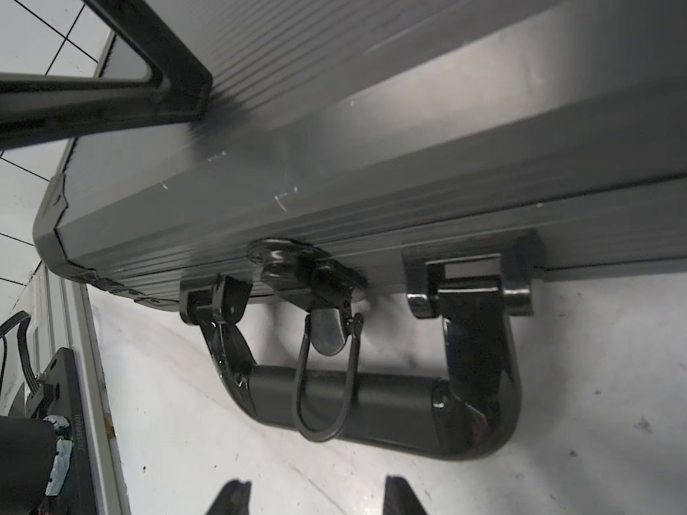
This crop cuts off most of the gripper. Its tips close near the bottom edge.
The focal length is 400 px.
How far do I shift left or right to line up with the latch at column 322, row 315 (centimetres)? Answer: right 0.1 cm
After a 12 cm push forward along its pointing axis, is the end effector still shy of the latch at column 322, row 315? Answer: no
